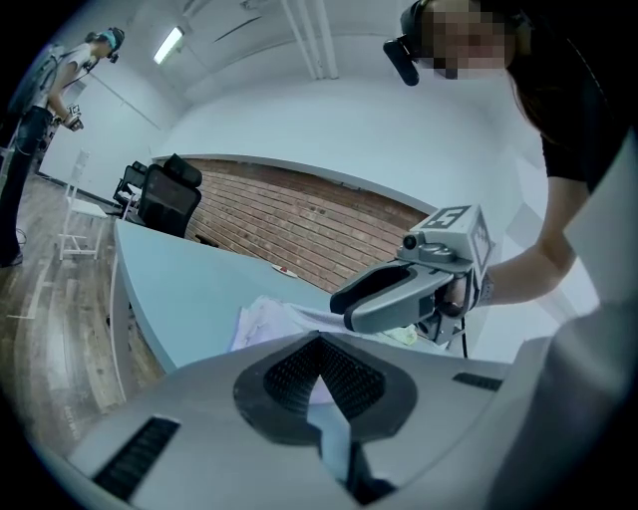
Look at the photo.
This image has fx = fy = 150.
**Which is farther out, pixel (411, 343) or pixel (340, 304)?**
pixel (411, 343)

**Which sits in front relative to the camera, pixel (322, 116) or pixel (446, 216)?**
pixel (446, 216)

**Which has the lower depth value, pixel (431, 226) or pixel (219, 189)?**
pixel (431, 226)

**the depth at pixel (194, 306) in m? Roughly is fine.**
0.17

